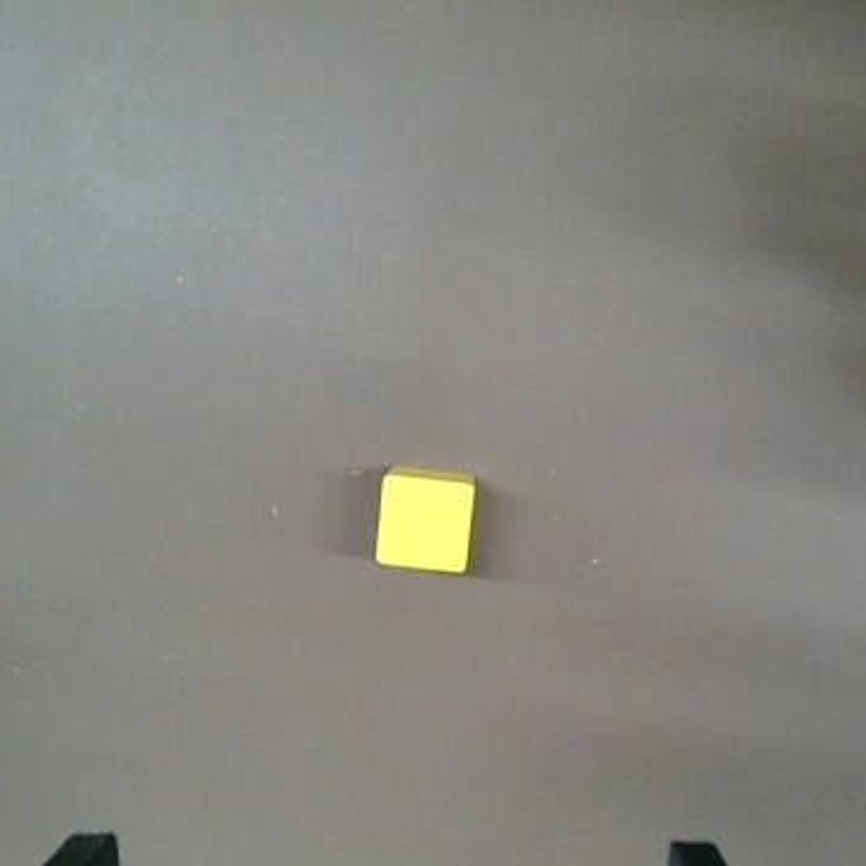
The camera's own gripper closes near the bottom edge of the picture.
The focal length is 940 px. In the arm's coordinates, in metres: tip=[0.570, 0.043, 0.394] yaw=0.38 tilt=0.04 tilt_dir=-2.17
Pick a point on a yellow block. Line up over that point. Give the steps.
Yellow block: pixel (428, 502)
Where the gripper would land: (457, 546)
Gap right in the image ≈ -0.015 m
Gap up in the image ≈ 0.024 m
Image right, in the arm's axes = (cos(yaw), sin(yaw)) = (cos(0.38), sin(0.38)) = (0.929, 0.371)
Image up, in the arm's axes = (-sin(yaw), cos(yaw)) = (-0.371, 0.929)
Move = gap right × image right + gap up × image up = -0.015 × (0.929, 0.371) + 0.024 × (-0.371, 0.929) = (-0.023, 0.017) m
Goal = tip + move = (0.570, 0.043) + (-0.023, 0.017) = (0.547, 0.060) m
Length of the move = √((-0.023)² + 0.017²) = 0.029 m
Lined up already (within 0.02 m)? 0.029 ≥ 0.02, so no
